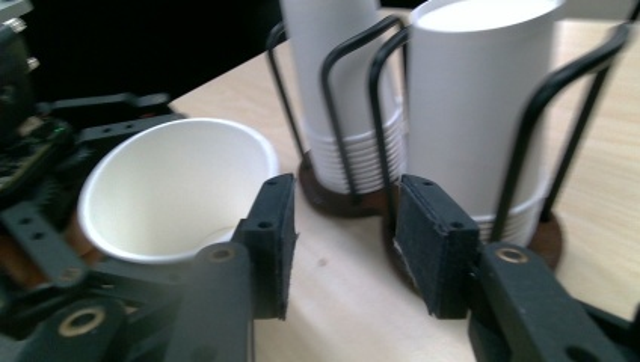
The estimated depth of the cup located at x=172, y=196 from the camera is 16.5 cm.
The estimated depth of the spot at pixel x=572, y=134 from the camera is 16.3 cm.
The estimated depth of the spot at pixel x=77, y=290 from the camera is 11.0 cm.
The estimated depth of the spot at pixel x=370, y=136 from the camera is 21.9 cm.
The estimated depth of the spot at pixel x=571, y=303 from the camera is 5.4 cm.
